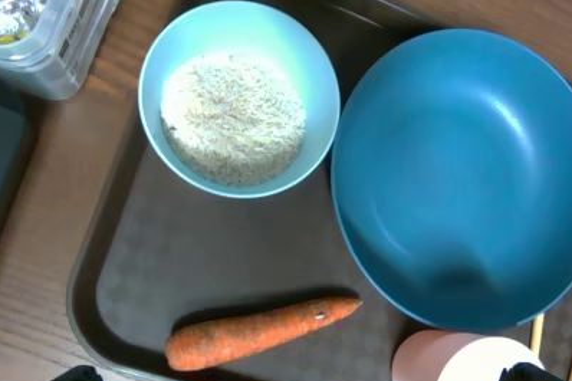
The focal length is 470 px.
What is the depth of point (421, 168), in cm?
34.8
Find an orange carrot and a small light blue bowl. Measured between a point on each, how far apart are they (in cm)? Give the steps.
Orange carrot: at (207, 344), depth ~ 28.3 cm
Small light blue bowl: at (236, 28), depth ~ 29.5 cm
Gap in the image plane ~ 19.8 cm
Depth gap = 29.5 - 28.3 = 1.2 cm
Distance = sqrt(gap in the image plane**2 + depth gap**2) = sqrt(19.8**2 + 1.2**2) = 19.8 cm
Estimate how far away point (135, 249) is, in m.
0.304
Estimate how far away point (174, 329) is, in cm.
30.7
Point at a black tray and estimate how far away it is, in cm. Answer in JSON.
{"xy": [183, 262], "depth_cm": 31.0}
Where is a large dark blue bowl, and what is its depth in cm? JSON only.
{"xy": [470, 174], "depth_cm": 35.6}
